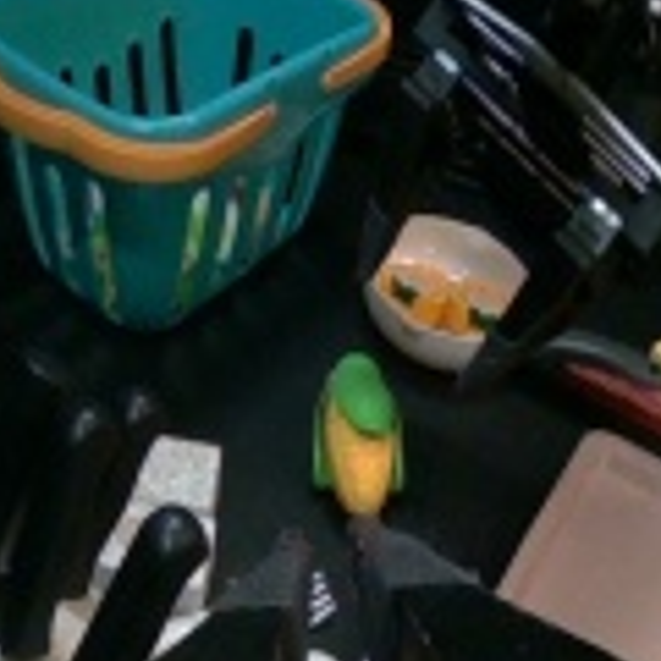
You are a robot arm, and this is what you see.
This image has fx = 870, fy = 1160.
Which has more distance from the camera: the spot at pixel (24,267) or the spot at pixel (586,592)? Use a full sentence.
Between the spot at pixel (24,267) and the spot at pixel (586,592), the one that lies farther from the camera is the spot at pixel (24,267).

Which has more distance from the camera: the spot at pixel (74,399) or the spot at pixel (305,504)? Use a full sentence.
Between the spot at pixel (74,399) and the spot at pixel (305,504), the one that lies farther from the camera is the spot at pixel (305,504).

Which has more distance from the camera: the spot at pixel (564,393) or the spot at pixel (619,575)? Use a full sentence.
Between the spot at pixel (564,393) and the spot at pixel (619,575), the one that lies farther from the camera is the spot at pixel (564,393).

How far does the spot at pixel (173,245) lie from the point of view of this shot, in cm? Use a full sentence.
Measured from the camera, the spot at pixel (173,245) is 48.6 cm away.

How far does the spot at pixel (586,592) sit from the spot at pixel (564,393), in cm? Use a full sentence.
Taking depth into account, the spot at pixel (564,393) and the spot at pixel (586,592) are 13.5 cm apart.

